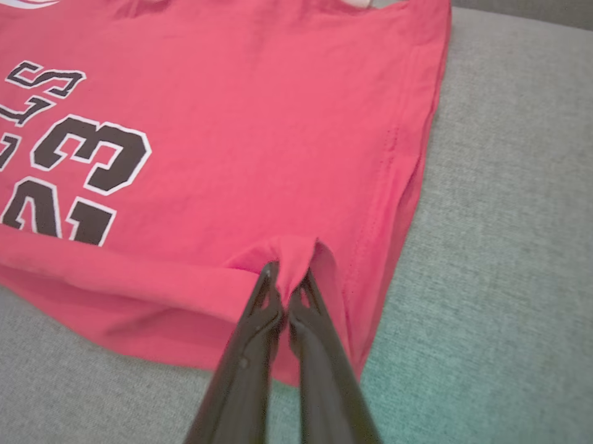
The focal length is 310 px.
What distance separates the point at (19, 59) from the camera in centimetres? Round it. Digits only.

23

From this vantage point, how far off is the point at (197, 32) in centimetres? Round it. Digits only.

22

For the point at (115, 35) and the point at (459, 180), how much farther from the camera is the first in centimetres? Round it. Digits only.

8

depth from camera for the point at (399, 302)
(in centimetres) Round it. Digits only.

13

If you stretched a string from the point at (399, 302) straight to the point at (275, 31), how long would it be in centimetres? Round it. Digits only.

19

